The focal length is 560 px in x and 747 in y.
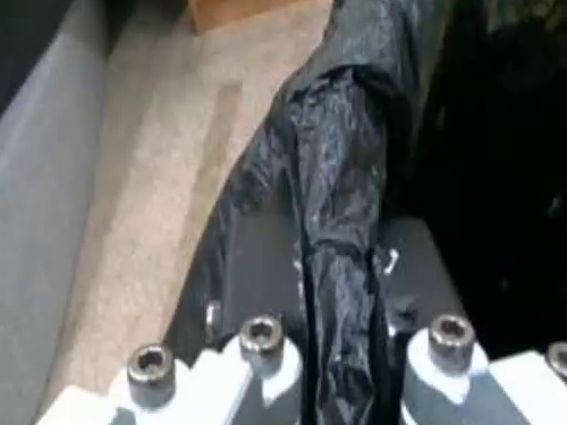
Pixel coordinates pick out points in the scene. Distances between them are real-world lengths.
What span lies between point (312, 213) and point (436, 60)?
2.18 inches

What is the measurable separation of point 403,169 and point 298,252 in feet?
0.136

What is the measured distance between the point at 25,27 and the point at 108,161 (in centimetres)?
22.5

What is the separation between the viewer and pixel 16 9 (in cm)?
69.8

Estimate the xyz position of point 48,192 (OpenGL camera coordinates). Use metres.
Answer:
(-0.298, 0.020, -0.693)

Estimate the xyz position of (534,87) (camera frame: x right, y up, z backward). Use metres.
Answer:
(0.076, 0.029, -0.169)

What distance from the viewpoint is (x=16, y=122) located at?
26.01 inches

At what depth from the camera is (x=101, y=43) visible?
1.119 metres

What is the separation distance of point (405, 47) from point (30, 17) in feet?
2.358

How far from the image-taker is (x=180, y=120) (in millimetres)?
924

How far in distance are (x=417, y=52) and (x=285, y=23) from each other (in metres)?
0.937

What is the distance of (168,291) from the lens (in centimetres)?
66.8

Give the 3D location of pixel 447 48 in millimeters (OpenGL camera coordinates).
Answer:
(45, 34, -151)

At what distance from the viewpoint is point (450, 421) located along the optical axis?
89 mm

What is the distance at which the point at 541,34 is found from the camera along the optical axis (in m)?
0.160

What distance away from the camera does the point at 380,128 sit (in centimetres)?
12.7

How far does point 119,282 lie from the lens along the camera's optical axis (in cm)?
70.4
